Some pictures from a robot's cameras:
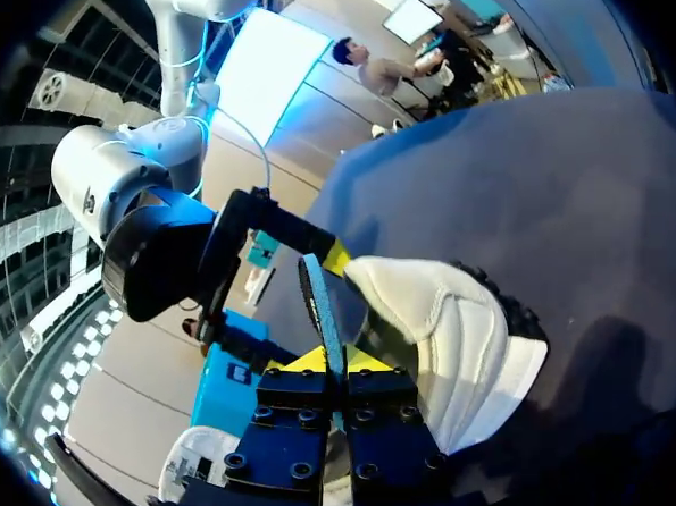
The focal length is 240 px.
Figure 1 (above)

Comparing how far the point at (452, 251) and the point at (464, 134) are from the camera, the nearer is the point at (452, 251).
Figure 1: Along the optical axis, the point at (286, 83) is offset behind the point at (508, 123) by 123.5 centimetres.
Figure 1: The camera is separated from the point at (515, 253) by 15.0 centimetres.
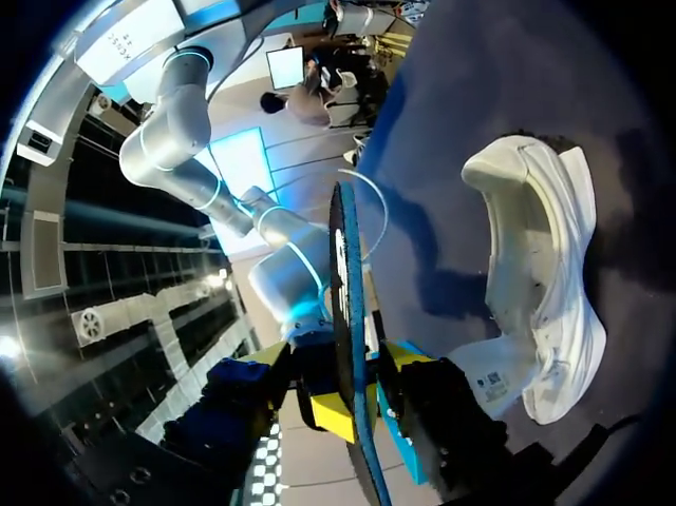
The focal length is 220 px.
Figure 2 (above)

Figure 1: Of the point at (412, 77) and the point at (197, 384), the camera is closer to the point at (412, 77).
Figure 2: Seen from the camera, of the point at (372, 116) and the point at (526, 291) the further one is the point at (372, 116).
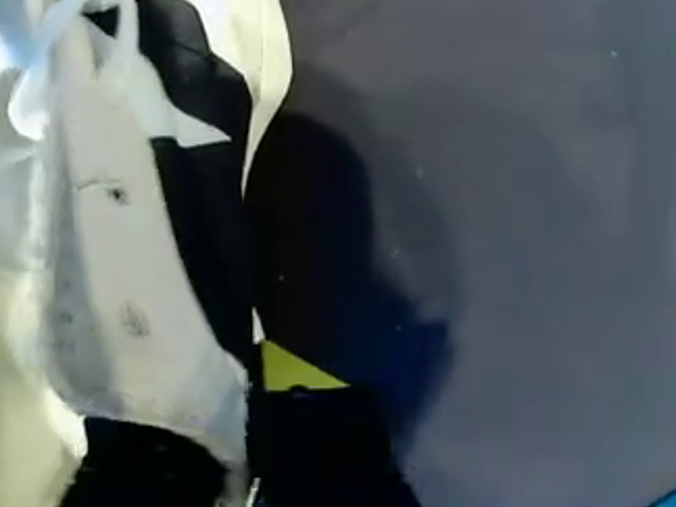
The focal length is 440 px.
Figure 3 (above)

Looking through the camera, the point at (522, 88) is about 15.4 centimetres away.
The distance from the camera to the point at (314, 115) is 14.4 centimetres.
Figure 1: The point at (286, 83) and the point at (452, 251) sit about 182.2 centimetres from each other.
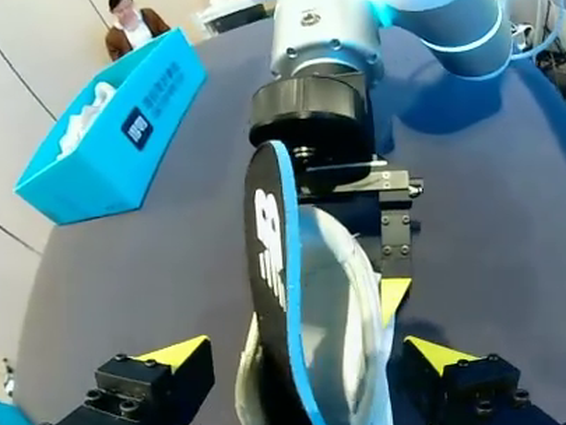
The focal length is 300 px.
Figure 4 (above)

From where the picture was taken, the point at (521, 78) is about 30.7 centimetres away.
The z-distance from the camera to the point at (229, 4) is 133.8 centimetres.
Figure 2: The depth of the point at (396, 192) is 52.2 centimetres.
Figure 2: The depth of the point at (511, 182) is 10.6 centimetres.
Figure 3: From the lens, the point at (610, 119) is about 16.3 centimetres away.
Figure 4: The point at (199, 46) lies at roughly 79.2 centimetres from the camera.
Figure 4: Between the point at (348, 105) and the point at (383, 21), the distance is 16.0 centimetres.
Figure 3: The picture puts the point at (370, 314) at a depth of 16.1 centimetres.
